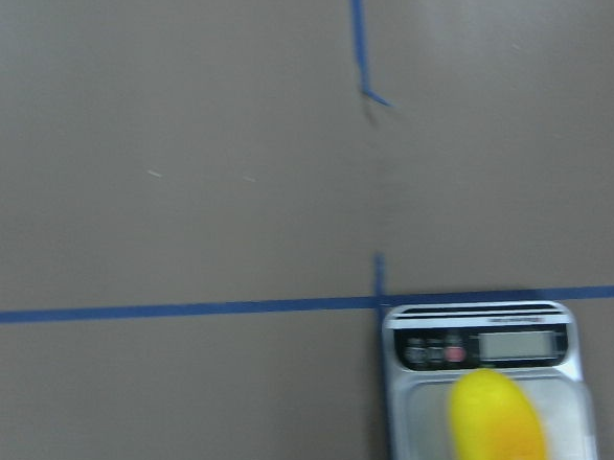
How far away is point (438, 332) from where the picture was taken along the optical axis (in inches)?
15.05

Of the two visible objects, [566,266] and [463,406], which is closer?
[463,406]

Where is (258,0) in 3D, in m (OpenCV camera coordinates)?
(-0.042, -0.201, 0.423)

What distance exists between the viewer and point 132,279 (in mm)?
409

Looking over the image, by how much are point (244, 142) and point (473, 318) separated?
9.32 inches

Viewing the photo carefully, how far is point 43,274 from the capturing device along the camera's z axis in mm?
409

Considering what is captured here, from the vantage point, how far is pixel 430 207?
1.353 ft

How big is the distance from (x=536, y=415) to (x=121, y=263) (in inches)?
13.46

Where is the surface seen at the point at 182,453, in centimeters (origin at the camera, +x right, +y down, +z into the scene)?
(-10.2, 18.4, 39.9)

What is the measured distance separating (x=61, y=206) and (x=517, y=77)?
40.6 cm

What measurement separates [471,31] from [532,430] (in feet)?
1.055

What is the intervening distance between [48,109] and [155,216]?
134 millimetres

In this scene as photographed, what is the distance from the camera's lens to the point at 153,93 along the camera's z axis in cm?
41.8

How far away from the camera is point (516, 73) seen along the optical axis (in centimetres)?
41.9

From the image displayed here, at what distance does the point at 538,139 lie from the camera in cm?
41.6

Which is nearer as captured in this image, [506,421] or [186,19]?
[506,421]

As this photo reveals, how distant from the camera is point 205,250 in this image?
41.0 centimetres

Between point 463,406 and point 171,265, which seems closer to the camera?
point 463,406

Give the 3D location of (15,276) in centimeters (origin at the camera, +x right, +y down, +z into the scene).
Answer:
(-24.8, 4.0, 40.9)

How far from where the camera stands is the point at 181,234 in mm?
411

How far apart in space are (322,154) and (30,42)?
0.903 feet
